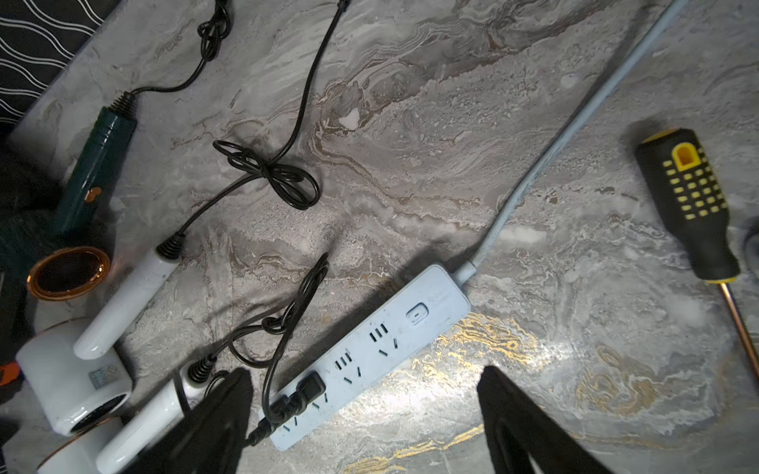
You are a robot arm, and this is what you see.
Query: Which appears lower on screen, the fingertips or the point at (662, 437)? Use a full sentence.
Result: In the image, the point at (662, 437) appears lower than the fingertips.
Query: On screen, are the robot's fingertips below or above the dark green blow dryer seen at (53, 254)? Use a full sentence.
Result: The robot's fingertips appear below the dark green blow dryer seen at (53, 254) in the photo.
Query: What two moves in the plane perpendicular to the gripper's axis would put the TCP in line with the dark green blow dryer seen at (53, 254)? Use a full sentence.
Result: Aligning the claw with the dark green blow dryer seen at (53, 254) in the end effector's frame takes 37.7 cm to the left and 7.6 cm down.
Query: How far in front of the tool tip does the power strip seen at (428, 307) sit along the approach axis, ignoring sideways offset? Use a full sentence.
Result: Moving straight along its axis, the tool tip reaches the level of the power strip seen at (428, 307) after 10.2 cm.
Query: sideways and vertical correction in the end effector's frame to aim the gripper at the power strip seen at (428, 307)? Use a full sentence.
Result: To line the gripper up with the power strip seen at (428, 307) in its own frame, it should move 4.7 cm to the right and 5.6 cm down.
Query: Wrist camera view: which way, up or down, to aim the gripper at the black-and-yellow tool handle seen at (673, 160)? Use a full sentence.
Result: To line up on the black-and-yellow tool handle seen at (673, 160), the camera view shows the gripper should go up.
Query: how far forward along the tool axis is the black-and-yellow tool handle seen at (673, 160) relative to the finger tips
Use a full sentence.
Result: The approach-axis offset between the TCP and the black-and-yellow tool handle seen at (673, 160) is 10.4 cm.
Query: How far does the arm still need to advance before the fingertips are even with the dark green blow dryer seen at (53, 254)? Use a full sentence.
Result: Along the tool axis, the dark green blow dryer seen at (53, 254) sits beyond the tool tip by 20.6 cm.
